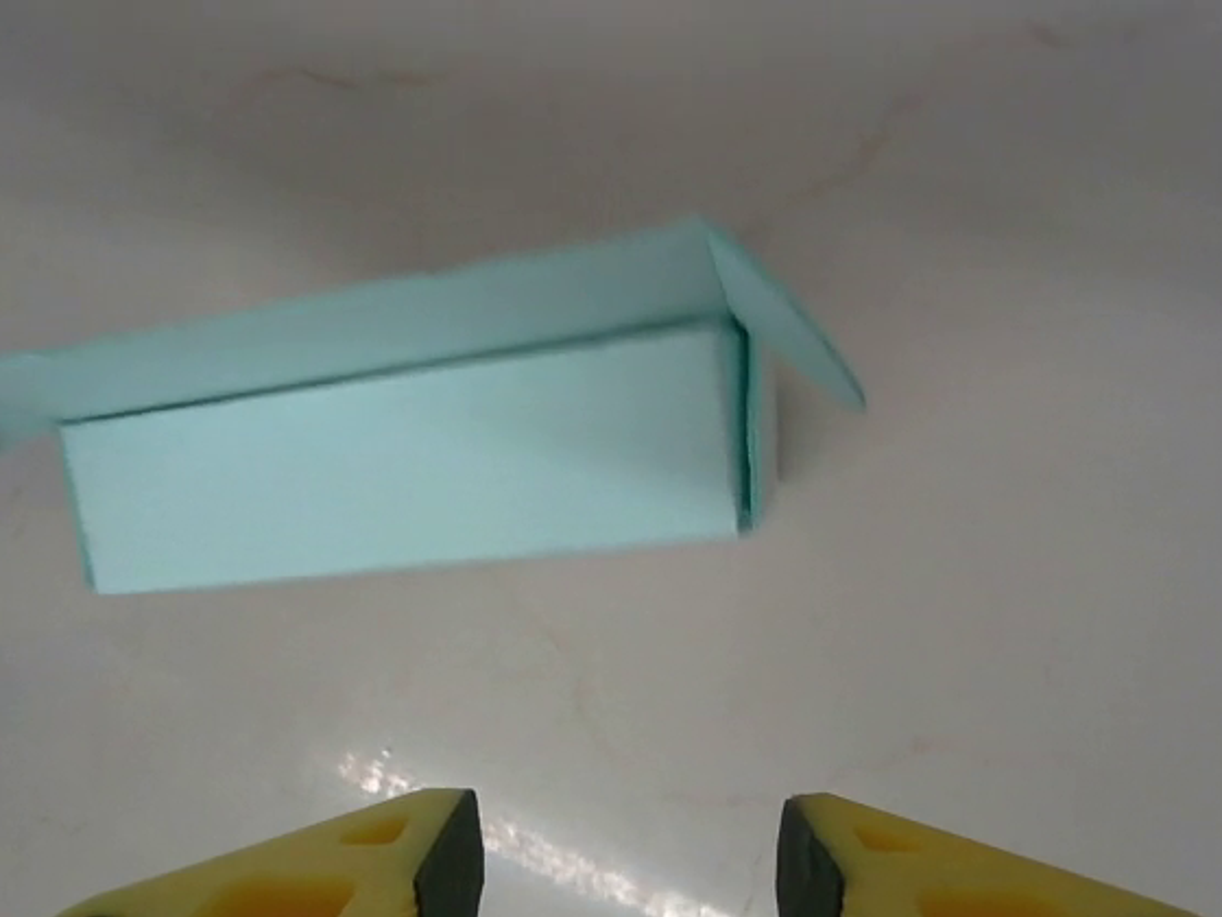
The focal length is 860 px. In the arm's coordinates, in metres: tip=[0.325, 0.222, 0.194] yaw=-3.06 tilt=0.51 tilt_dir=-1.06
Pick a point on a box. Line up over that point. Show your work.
Box: pixel (391, 457)
Going straight down, the gripper lands at: (757, 627)
Offset right in the image ≈ -0.061 m
Offset up in the image ≈ 0.046 m
Image right, in the arm's axes = (cos(yaw), sin(yaw)) = (cos(-3.06), sin(-3.06)) = (-0.997, -0.082)
Image up, in the arm's axes = (-sin(yaw), cos(yaw)) = (0.082, -0.997)
Move = offset right * image right + offset up * image up = -0.061 * (-0.997, -0.082) + 0.046 * (0.082, -0.997) = (0.065, -0.041) m
Goal = tip + move = (0.325, 0.222) + (0.065, -0.041) = (0.390, 0.181) m
Distance to move = sqrt(0.065^2 + (-0.041)^2) = 0.077 m
Lined up before moving (within 0.02 m)? 0.077 >= 0.02, so no
